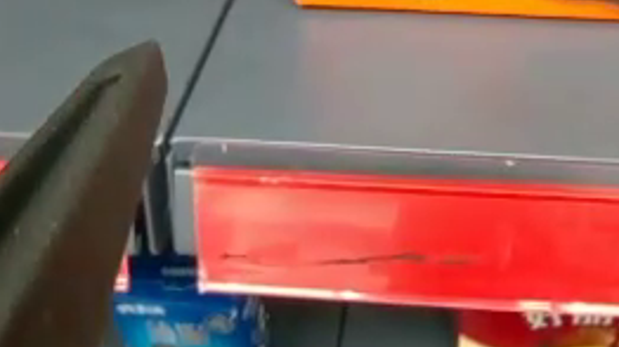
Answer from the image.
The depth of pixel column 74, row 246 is 9.6 cm.
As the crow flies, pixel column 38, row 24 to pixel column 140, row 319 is 32.8 cm.
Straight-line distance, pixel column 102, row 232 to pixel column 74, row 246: 0.9 cm.
